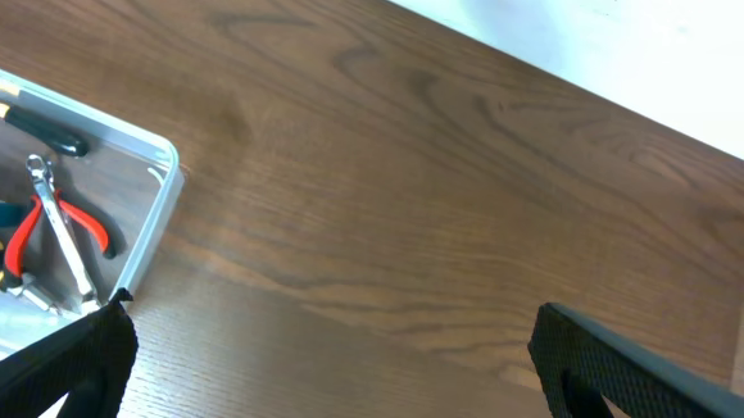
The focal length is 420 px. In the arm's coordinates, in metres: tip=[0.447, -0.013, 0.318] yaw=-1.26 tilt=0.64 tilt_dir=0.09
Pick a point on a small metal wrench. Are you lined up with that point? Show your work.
Small metal wrench: at (39, 167)
Spot straight below the gripper: (276, 283)
Error right in the picture ≈ -0.231 m
Error up in the picture ≈ 0.106 m
Picture right, in the arm's axes = (cos(yaw), sin(yaw)) = (cos(-1.26), sin(-1.26)) = (0.306, -0.952)
Picture up, in the arm's axes = (-sin(yaw), cos(yaw)) = (0.952, 0.306)
Move = error right * picture right + error up * picture up = -0.231 * (0.306, -0.952) + 0.106 * (0.952, 0.306) = (0.030, 0.252) m
Goal = tip + move = (0.447, -0.013) + (0.030, 0.252) = (0.477, 0.239) m
Length of the move = sqrt(0.030^2 + 0.252^2) = 0.254 m
Lined up (within 0.02 m)? 0.254 >= 0.02, so no
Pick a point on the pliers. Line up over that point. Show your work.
Pliers: at (49, 201)
Spot straight below the gripper: (276, 283)
Error right in the picture ≈ -0.211 m
Error up in the picture ≈ 0.071 m
Picture right, in the arm's axes = (cos(yaw), sin(yaw)) = (cos(-1.26), sin(-1.26)) = (0.306, -0.952)
Picture up, in the arm's axes = (-sin(yaw), cos(yaw)) = (0.952, 0.306)
Move = error right * picture right + error up * picture up = -0.211 * (0.306, -0.952) + 0.071 * (0.952, 0.306) = (0.003, 0.223) m
Goal = tip + move = (0.447, -0.013) + (0.003, 0.223) = (0.450, 0.210) m
Length of the move = sqrt(0.003^2 + 0.223^2) = 0.223 m
Lined up before the move (within 0.02 m)? 0.223 >= 0.02, so no
